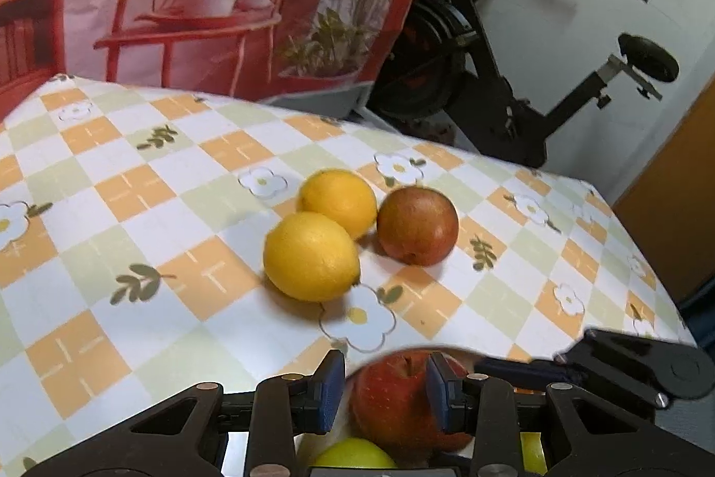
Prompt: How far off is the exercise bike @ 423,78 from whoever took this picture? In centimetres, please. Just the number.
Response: 126.4

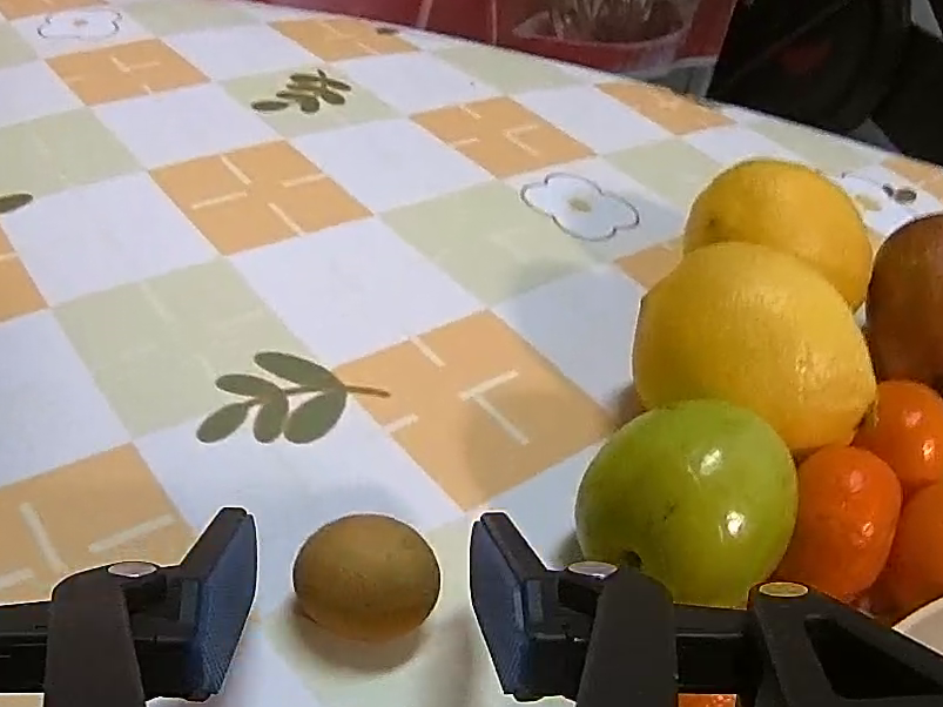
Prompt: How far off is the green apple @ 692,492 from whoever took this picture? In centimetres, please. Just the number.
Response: 16.0

